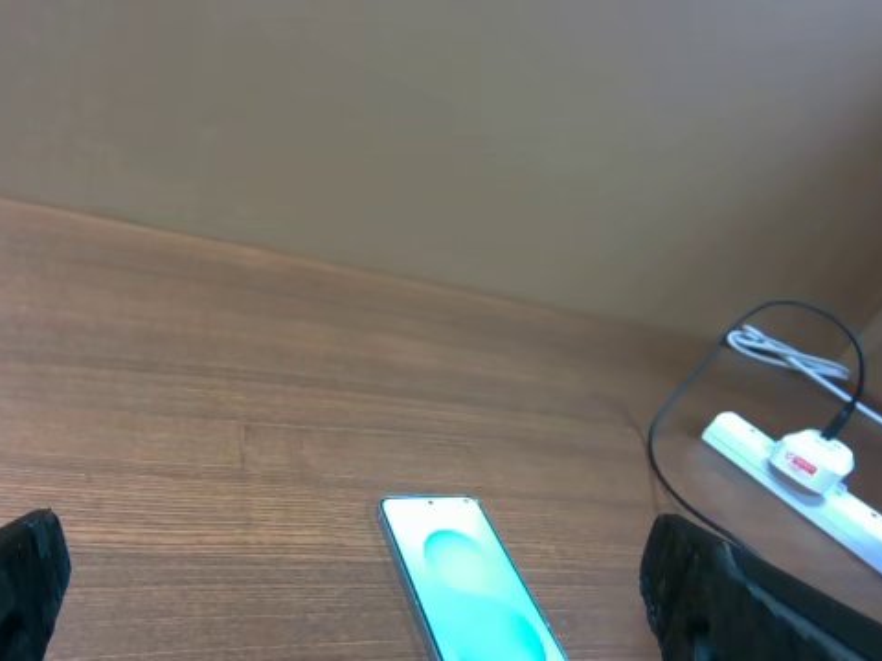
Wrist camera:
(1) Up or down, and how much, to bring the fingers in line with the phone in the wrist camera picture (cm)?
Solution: 19.4 centimetres down
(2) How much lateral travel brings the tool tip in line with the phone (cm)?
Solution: 6.2 centimetres to the right
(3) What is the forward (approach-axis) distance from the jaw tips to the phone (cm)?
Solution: 13.6 centimetres
